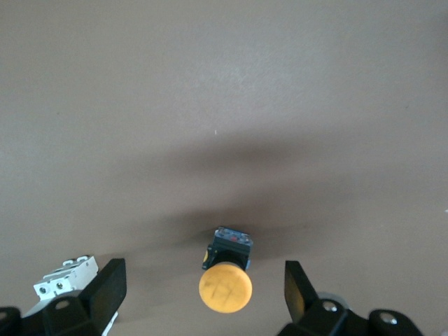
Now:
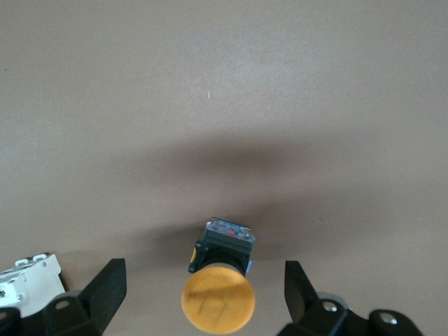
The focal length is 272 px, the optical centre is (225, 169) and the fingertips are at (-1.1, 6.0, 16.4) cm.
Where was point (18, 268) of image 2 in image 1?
[67, 267]
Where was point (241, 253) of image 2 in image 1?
[242, 254]
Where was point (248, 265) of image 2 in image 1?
[247, 263]
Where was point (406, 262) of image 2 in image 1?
[373, 257]
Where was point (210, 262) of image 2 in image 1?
[219, 261]
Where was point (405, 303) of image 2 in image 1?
[373, 292]
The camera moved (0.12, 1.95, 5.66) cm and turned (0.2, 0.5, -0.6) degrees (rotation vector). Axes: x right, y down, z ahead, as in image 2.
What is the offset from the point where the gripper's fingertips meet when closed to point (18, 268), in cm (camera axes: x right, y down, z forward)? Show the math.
Same point in image 1: (67, 267)
Lens distortion: small
With the camera's turn undone = (67, 267) rotated by (-0.2, -0.5, 0.6) degrees = (63, 267)
Shift in x = 63 − 18 = 45 px
Pixels from centre = 63 − 225 = -162 px
Depth = (focal length × move right − pixels from centre × move ahead) ÷ shift = (272 × 0.12 − (-162) × 5.66) ÷ 45 = (32.64 − (-916.92)) ÷ 45 = 949.56 ÷ 45 = 21.1 cm
Right of the camera ≈ -16.3 cm
Down from the camera ≈ 7.8 cm
From the fingertips = (right, down, depth) − fingertips = (-16.3, 7.8, 21.1) − (-1.1, 6.0, 16.4) = (-15.2, 1.8, 4.7) cm
Is that point where the fingertips would close? no
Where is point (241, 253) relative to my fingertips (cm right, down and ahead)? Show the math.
Same point in image 1: (242, 254)
Lens distortion: small
With the camera's turn undone = (242, 254) rotated by (-0.2, -0.5, 0.6) degrees = (239, 255)
Shift in x = 239 − 241 = -2 px, too small to triangulate
Estimated depth ≈ 18.1 cm
Right of the camera = (x − centre x) × depth ÷ focal length = (241 − 225) × 18.1 ÷ 272 = 1.1 cm
Down from the camera = (y − centre y) × depth ÷ focal length = (253 − 169) × 18.1 ÷ 272 = 5.6 cm
From the fingertips = (right, down, depth) − fingertips = (1.1, 5.6, 18.1) − (-1.1, 6.0, 16.4) = (2.2, -0.4, 1.7) cm
Is that point where the fingertips would close? no
